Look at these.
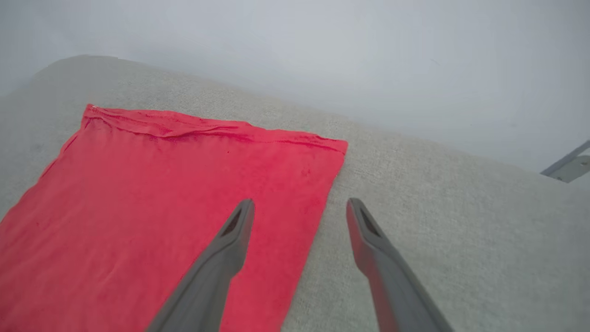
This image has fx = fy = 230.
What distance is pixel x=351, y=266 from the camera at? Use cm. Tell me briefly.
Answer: The camera sees pixel x=351, y=266 at a depth of 20.3 centimeters.
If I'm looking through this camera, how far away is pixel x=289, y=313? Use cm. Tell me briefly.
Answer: The z-distance from the camera to pixel x=289, y=313 is 18.6 centimeters.
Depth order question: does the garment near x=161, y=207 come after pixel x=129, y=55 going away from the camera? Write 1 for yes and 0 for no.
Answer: 0
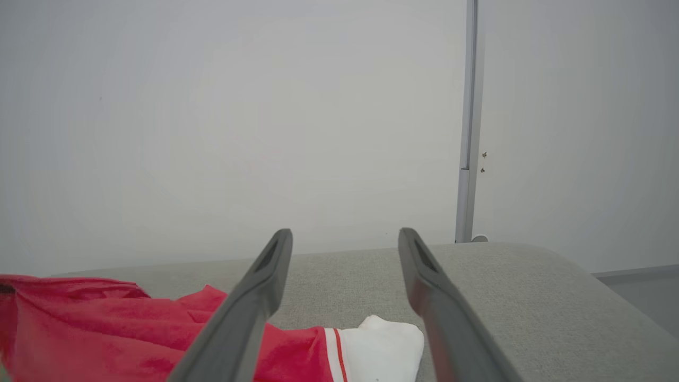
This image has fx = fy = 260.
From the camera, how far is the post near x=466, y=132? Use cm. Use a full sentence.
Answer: The post near x=466, y=132 appears at a camera distance of 62.4 centimeters.
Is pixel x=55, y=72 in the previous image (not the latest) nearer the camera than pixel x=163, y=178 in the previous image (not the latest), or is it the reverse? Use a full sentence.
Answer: Of pixel x=163, y=178 in the previous image (not the latest) and pixel x=55, y=72 in the previous image (not the latest), the one nearer the lens is pixel x=163, y=178 in the previous image (not the latest).
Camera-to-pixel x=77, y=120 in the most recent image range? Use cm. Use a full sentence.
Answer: The camera is separated from pixel x=77, y=120 in the most recent image by 56.7 centimeters.
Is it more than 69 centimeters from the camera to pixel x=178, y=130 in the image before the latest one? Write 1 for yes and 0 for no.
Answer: 0
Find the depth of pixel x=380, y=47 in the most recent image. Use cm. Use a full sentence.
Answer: The estimated depth of pixel x=380, y=47 in the most recent image from the camera is 52.9 centimeters.
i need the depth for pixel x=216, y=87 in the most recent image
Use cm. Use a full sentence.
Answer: The distance between the camera and pixel x=216, y=87 in the most recent image comes out to 55.0 centimeters.
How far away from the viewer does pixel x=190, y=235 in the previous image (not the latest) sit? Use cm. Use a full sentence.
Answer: Measured from the camera, pixel x=190, y=235 in the previous image (not the latest) is 22.2 centimeters away.
